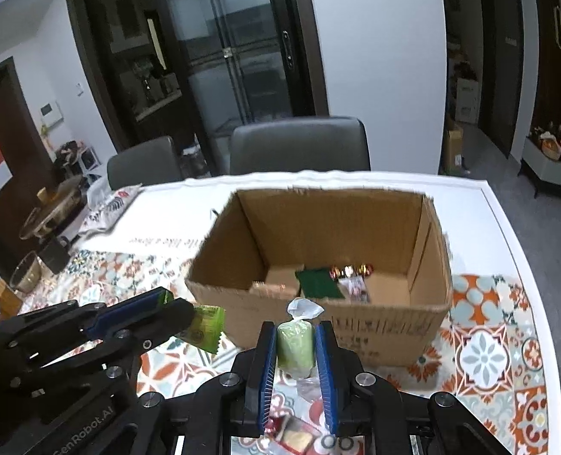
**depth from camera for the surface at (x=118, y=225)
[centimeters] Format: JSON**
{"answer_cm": 67.2}

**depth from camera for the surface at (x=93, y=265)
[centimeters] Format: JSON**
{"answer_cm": 55.4}

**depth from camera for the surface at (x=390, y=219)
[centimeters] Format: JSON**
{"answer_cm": 29.2}

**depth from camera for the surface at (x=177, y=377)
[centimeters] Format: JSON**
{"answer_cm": 30.6}

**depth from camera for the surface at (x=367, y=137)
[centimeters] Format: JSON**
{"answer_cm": 127.3}

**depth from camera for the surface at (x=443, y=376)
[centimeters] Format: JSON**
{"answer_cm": 23.5}

